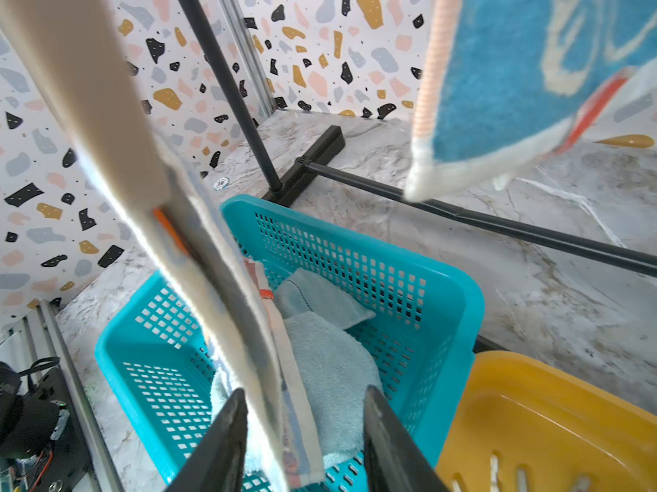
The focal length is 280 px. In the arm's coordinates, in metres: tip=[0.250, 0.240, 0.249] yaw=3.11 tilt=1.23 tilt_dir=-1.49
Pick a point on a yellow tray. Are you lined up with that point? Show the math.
Yellow tray: at (553, 426)
Going straight down, the gripper lands at: (381, 478)
Error right in the image ≈ 0.152 m
Error up in the image ≈ 0.031 m
Image right, in the arm's axes = (cos(yaw), sin(yaw)) = (cos(3.11), sin(3.11)) = (-1.000, 0.032)
Image up, in the arm's axes = (-sin(yaw), cos(yaw)) = (-0.032, -1.000)
Move = error right · image right + error up · image up = 0.152 · (-1.000, 0.032) + 0.031 · (-0.032, -1.000) = (-0.153, -0.026) m
New position = tip + move = (0.250, 0.240) + (-0.153, -0.026) = (0.097, 0.214) m
Length of the move = √((-0.153)² + (-0.026)²) = 0.155 m
Lined up (within 0.02 m)? 0.155 ≥ 0.02, so no
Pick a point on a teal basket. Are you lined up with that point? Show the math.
Teal basket: at (424, 299)
Going straight down, the gripper lands at: (381, 478)
Error right in the image ≈ 0.072 m
Error up in the image ≈ 0.125 m
Image right, in the arm's axes = (cos(yaw), sin(yaw)) = (cos(3.11), sin(3.11)) = (-1.000, 0.032)
Image up, in the arm's axes = (-sin(yaw), cos(yaw)) = (-0.032, -1.000)
Move = error right · image right + error up · image up = 0.072 · (-1.000, 0.032) + 0.125 · (-0.032, -1.000) = (-0.076, -0.123) m
New position = tip + move = (0.250, 0.240) + (-0.076, -0.123) = (0.174, 0.117) m
Length of the move = √((-0.076)² + (-0.123)²) = 0.145 m
Lined up (within 0.02 m)? 0.145 ≥ 0.02, so no
